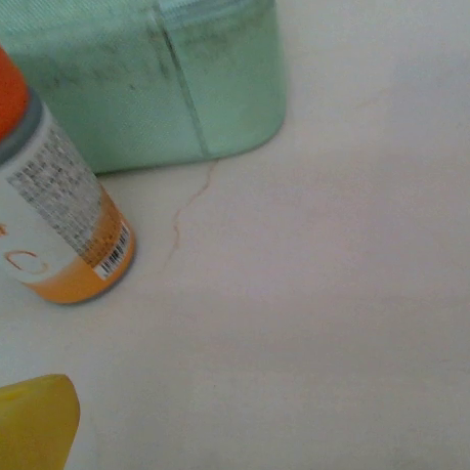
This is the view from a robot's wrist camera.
With respect to the fingers, the mint-green case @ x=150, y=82 is located on the left.
The gripper's remaining advance to be level with the mint-green case is 12.8 cm.
In the wrist camera frame, the gripper points at the mint-green case by going up.
